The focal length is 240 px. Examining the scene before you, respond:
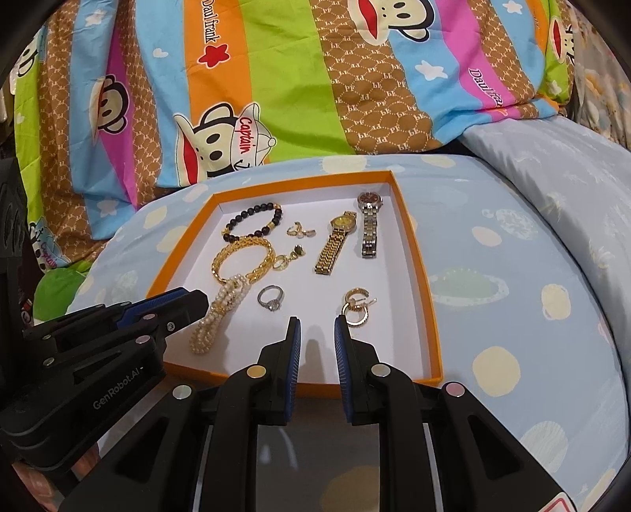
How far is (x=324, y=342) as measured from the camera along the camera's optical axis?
0.494 feet

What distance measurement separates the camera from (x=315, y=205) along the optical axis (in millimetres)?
258

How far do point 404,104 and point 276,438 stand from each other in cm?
46.0

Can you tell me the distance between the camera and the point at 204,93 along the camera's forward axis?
35.6cm

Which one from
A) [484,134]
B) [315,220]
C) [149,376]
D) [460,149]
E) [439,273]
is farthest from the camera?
[460,149]

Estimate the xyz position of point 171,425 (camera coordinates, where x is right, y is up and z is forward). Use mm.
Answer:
(-41, -45, 49)

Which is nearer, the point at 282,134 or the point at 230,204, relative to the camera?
the point at 230,204

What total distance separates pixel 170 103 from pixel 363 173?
1.403 ft

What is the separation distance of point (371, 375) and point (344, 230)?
0.154 metres

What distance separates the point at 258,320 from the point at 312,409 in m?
0.076

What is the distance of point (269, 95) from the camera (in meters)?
0.362

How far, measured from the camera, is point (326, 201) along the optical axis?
25.9 centimetres

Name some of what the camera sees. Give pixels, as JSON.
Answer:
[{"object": "gold hoop earrings", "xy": [357, 309]}]

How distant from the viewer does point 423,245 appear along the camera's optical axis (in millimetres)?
191

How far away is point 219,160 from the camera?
0.392 metres

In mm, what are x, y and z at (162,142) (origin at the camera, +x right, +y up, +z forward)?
(-344, 273, 414)

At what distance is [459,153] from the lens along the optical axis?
1.062 ft

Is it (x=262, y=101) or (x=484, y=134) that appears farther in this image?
(x=262, y=101)
